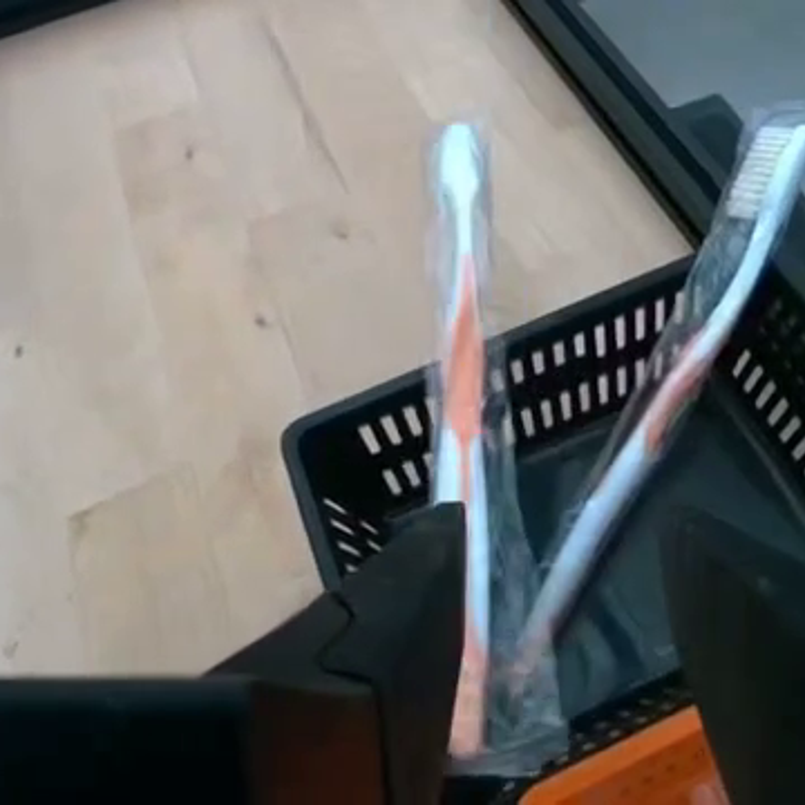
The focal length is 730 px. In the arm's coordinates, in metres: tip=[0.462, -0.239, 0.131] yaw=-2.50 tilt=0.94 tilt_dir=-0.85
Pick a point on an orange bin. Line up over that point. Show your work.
Orange bin: pixel (654, 770)
Where the gripper would land: (571, 698)
Offset right in the image ≈ 0.018 m
Offset up in the image ≈ -0.023 m
Image right, in the arm's axes = (cos(yaw), sin(yaw)) = (cos(-2.50), sin(-2.50)) = (-0.801, -0.598)
Image up, in the arm's axes = (-sin(yaw), cos(yaw)) = (0.598, -0.801)
Move = offset right × image right + offset up × image up = 0.018 × (-0.801, -0.598) + (-0.023) × (0.598, -0.801) = (-0.028, 0.008) m
Target = tip + move = (0.462, -0.239) + (-0.028, 0.008) = (0.434, -0.231) m
Distance to move = √((-0.028)² + 0.008²) = 0.029 m
Lined up before moving (within 0.02 m)? 0.029 ≥ 0.02, so no
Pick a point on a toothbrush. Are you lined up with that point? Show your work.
Toothbrush: pixel (459, 484)
Where the gripper would land: (571, 698)
Offset right in the image ≈ -0.026 m
Offset up in the image ≈ 0.046 m
Image right, in the arm's axes = (cos(yaw), sin(yaw)) = (cos(-2.50), sin(-2.50)) = (-0.801, -0.598)
Image up, in the arm's axes = (-sin(yaw), cos(yaw)) = (0.598, -0.801)
Move = offset right × image right + offset up × image up = -0.026 × (-0.801, -0.598) + 0.046 × (0.598, -0.801) = (0.048, -0.021) m
Target = tip + move = (0.462, -0.239) + (0.048, -0.021) = (0.510, -0.260) m
Distance to move = √(0.048² + (-0.021)²) = 0.052 m
Lined up (within 0.02 m)? 0.052 ≥ 0.02, so no
